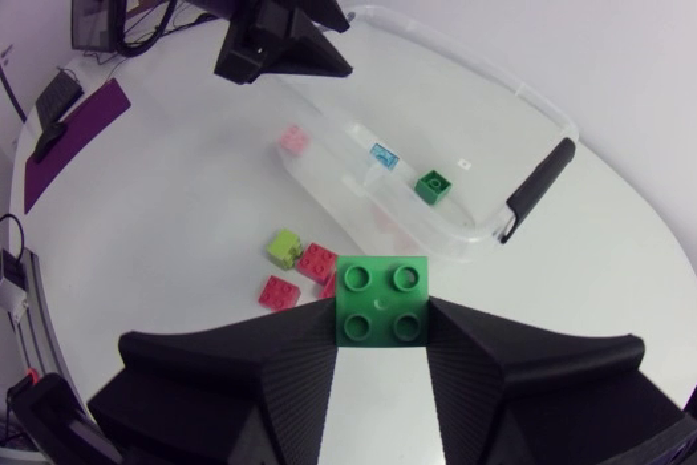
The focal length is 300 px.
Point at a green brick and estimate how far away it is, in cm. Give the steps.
Location: (381, 283)
Opposite edges: (382, 257), (382, 347)
Size in the image = 347 - 257 = 90 px
Real size ≈ 3.0 cm
Depth = focal length · real size / size in the image = 300 · 3.0 / 90 = 10.0 cm
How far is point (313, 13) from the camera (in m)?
0.212
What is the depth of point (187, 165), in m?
0.360
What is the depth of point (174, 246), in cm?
29.9
